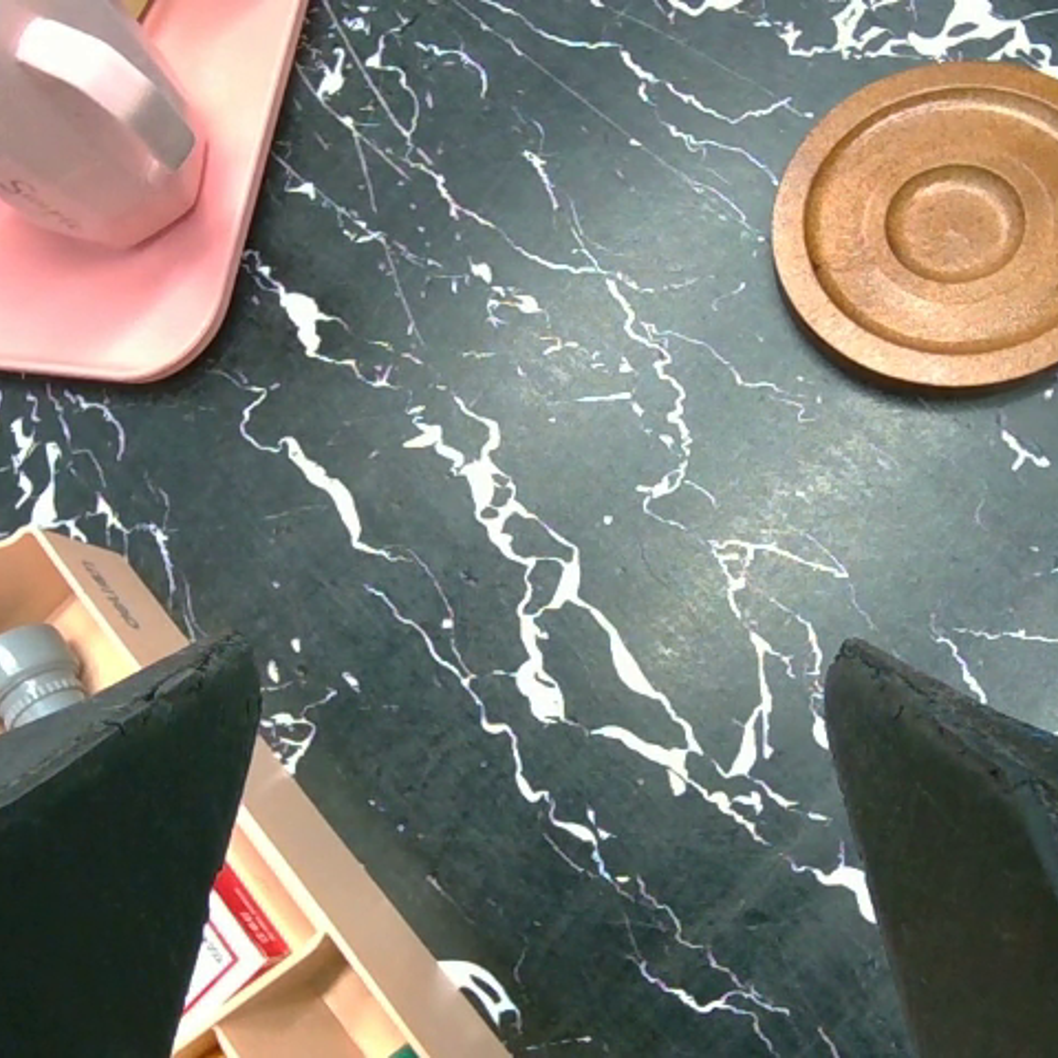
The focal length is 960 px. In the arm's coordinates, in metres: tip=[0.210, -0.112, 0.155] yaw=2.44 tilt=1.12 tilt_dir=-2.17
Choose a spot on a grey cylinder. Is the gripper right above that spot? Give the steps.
Grey cylinder: pixel (23, 666)
Going straight down, the gripper lands at: (645, 707)
Offset right in the image ≈ -0.199 m
Offset up in the image ≈ 0.012 m
Image right, in the arm's axes = (cos(yaw), sin(yaw)) = (cos(2.44), sin(2.44)) = (-0.764, 0.645)
Image up, in the arm's axes = (-sin(yaw), cos(yaw)) = (-0.645, -0.764)
Move = offset right × image right + offset up × image up = -0.199 × (-0.764, 0.645) + 0.012 × (-0.645, -0.764) = (0.144, -0.138) m
Goal = tip + move = (0.210, -0.112) + (0.144, -0.138) = (0.354, -0.250) m
Length of the move = √(0.144² + (-0.138)²) = 0.199 m
Lined up (within 0.02 m)? 0.199 ≥ 0.02, so no
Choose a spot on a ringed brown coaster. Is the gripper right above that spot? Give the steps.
Ringed brown coaster: pixel (964, 219)
Going straight down, the gripper lands at: (645, 707)
Offset right in the image ≈ 0.102 m
Offset up in the image ≈ 0.146 m
Image right, in the arm's axes = (cos(yaw), sin(yaw)) = (cos(2.44), sin(2.44)) = (-0.764, 0.645)
Image up, in the arm's axes = (-sin(yaw), cos(yaw)) = (-0.645, -0.764)
Move = offset right × image right + offset up × image up = 0.102 × (-0.764, 0.645) + 0.146 × (-0.645, -0.764) = (-0.172, -0.046) m
Goal = tip + move = (0.210, -0.112) + (-0.172, -0.046) = (0.038, -0.158) m
Length of the move = √((-0.172)² + (-0.046)²) = 0.178 m
Lined up (within 0.02 m)? 0.178 ≥ 0.02, so no
